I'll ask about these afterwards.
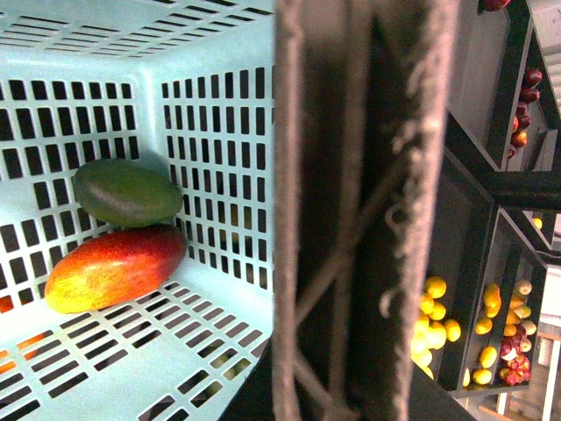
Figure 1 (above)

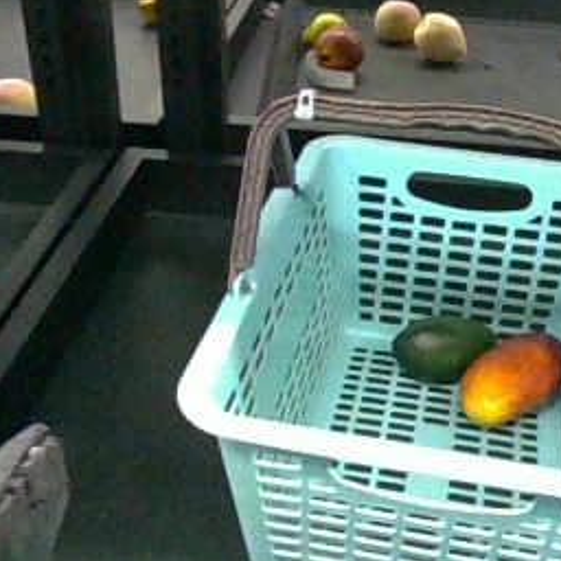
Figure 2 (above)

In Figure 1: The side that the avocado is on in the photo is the left.
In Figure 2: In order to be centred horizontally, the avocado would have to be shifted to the left.
